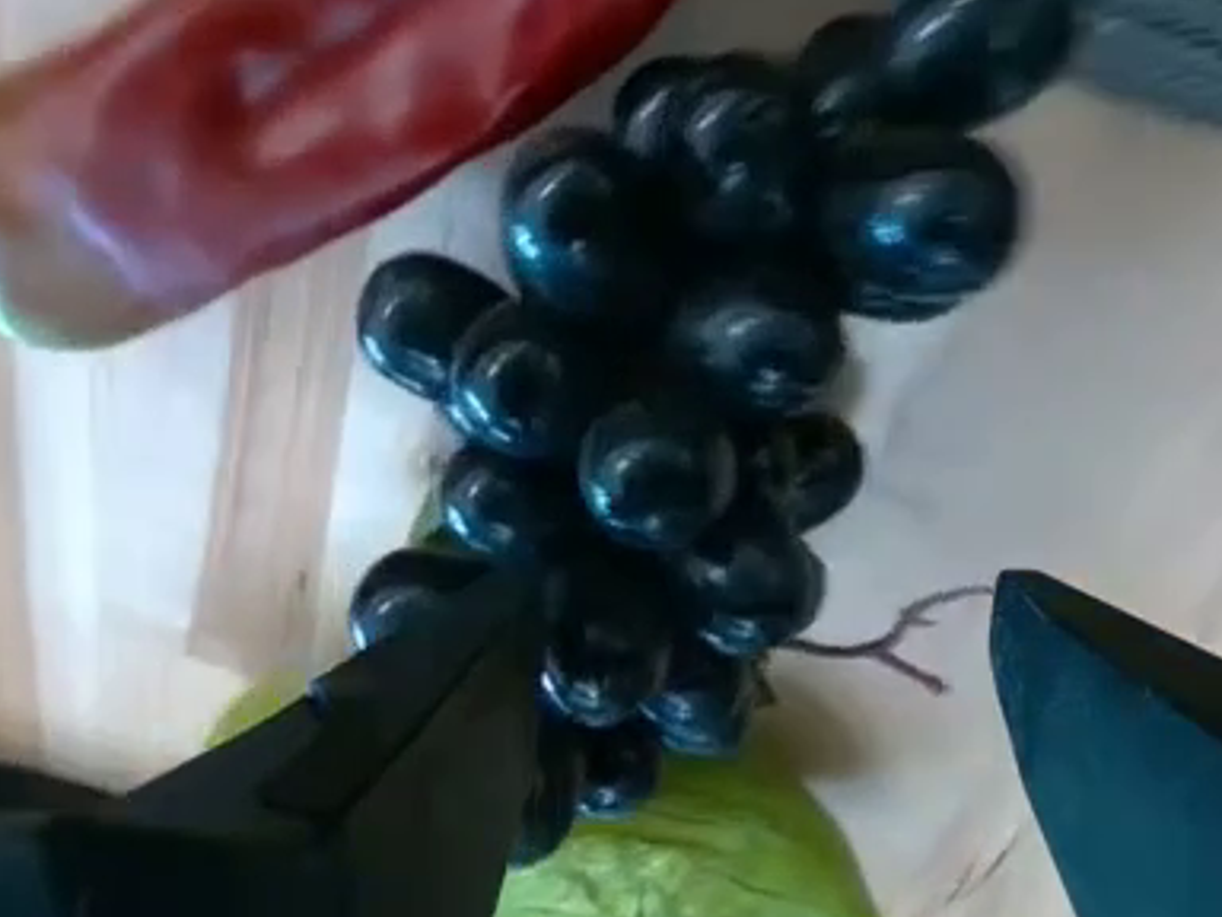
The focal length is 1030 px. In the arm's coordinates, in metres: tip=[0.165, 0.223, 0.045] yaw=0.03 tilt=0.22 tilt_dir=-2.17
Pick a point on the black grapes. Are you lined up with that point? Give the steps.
Black grapes: at (688, 380)
Spot straight below the gripper: (797, 532)
Offset right in the image ~ -0.011 m
Offset up in the image ~ 0.021 m
Image right, in the arm's axes = (cos(yaw), sin(yaw)) = (cos(0.03), sin(0.03)) = (1.000, 0.030)
Image up, in the arm's axes = (-sin(yaw), cos(yaw)) = (-0.030, 1.000)
Move = offset right * image right + offset up * image up = -0.011 * (1.000, 0.030) + 0.021 * (-0.030, 1.000) = (-0.012, 0.021) m
New position = tip + move = (0.165, 0.223) + (-0.012, 0.021) = (0.153, 0.244) m
Length of the move = sqrt((-0.012)**2 + 0.021**2) = 0.024 m
Lined up (within 0.02 m)? 0.024 >= 0.02, so no
